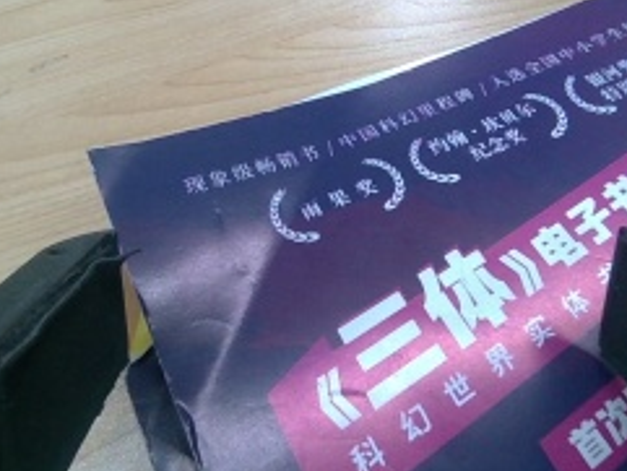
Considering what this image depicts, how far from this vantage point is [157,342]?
9.6 cm

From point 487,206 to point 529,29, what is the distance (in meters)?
0.060

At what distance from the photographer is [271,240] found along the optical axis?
113 millimetres

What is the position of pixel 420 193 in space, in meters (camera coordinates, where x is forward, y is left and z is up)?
(0.121, -0.023, 0.009)

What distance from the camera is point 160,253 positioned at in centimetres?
9.9

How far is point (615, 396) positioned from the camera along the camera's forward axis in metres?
0.098

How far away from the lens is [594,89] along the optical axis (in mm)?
137

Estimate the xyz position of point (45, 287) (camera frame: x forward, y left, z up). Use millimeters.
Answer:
(74, 35, -7)

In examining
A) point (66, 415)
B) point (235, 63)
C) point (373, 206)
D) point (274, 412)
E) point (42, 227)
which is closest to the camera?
point (66, 415)

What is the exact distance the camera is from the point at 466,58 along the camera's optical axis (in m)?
0.143

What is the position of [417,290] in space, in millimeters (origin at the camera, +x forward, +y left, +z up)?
(109, -20, -10)

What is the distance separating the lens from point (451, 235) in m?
0.116

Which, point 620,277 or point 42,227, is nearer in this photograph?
point 620,277

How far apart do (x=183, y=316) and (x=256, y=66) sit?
0.115m

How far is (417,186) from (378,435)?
53 mm

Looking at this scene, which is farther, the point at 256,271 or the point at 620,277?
the point at 256,271

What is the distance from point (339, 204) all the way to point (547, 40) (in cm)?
7.6

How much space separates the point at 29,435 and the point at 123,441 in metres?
0.068

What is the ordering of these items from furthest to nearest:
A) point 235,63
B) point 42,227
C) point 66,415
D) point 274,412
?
point 235,63
point 42,227
point 274,412
point 66,415

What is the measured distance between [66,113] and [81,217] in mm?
44

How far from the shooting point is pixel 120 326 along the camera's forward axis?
9.1 cm

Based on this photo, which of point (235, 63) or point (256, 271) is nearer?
point (256, 271)

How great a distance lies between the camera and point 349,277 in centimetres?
11.0
